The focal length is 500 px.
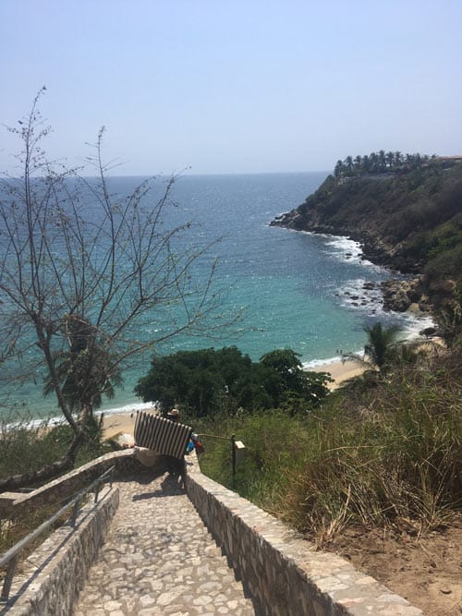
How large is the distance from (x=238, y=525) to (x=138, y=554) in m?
1.88

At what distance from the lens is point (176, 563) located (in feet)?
20.9

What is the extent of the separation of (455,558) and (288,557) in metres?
1.33

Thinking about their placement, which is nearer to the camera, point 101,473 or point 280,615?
point 280,615

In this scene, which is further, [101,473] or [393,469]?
[101,473]

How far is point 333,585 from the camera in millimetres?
3586

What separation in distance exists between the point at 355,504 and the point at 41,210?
658 cm

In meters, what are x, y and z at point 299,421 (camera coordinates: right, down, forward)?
(1.92, 3.17, 13.96)

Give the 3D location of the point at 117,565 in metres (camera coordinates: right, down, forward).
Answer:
(-1.46, 3.33, 6.47)

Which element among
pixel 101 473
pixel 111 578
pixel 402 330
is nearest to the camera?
pixel 111 578

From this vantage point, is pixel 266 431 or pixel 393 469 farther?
pixel 266 431

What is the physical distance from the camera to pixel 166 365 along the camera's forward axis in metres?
24.2

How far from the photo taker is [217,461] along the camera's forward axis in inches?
468

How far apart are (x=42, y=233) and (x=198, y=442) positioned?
6252 millimetres

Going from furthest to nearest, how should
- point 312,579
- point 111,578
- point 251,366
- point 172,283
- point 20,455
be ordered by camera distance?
1. point 251,366
2. point 20,455
3. point 172,283
4. point 111,578
5. point 312,579

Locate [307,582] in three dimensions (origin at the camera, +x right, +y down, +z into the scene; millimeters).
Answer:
(582, 2095, 3820)

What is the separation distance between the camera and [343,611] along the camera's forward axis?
10.8 feet

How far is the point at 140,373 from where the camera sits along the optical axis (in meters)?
35.4

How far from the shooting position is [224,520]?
6.64 metres

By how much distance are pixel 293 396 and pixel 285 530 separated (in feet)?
61.1

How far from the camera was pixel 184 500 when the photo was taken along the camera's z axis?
1017cm

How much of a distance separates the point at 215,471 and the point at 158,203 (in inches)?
245

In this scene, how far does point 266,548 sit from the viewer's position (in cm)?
475
